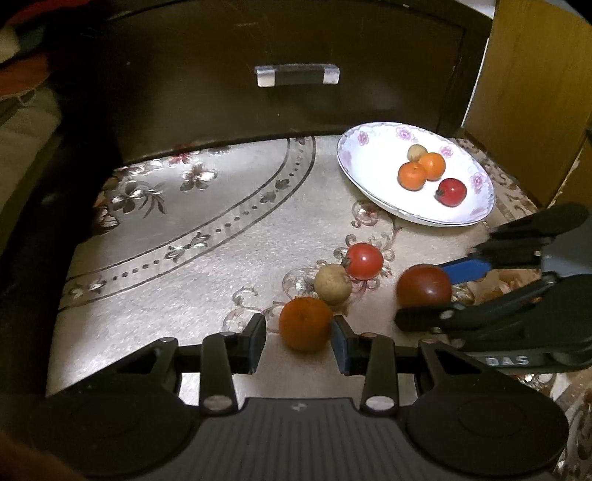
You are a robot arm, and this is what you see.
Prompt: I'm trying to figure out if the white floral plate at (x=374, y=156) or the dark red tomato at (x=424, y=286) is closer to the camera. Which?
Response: dark red tomato

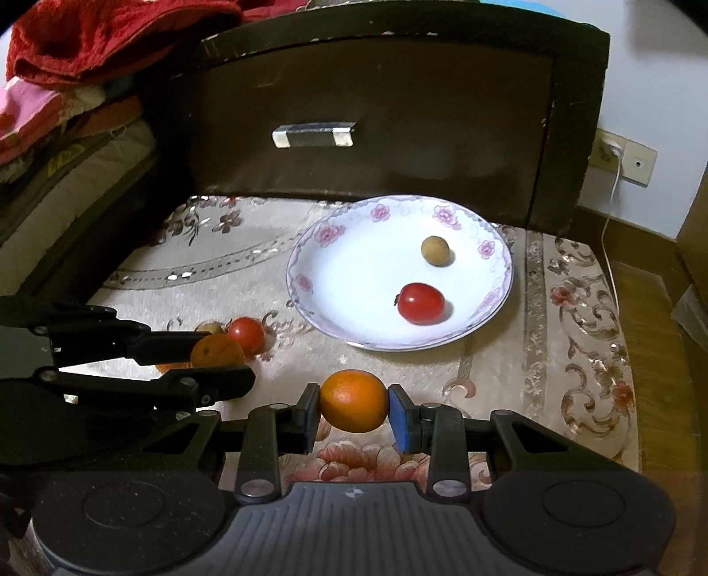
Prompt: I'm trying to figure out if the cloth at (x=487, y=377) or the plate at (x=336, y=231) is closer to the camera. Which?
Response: cloth

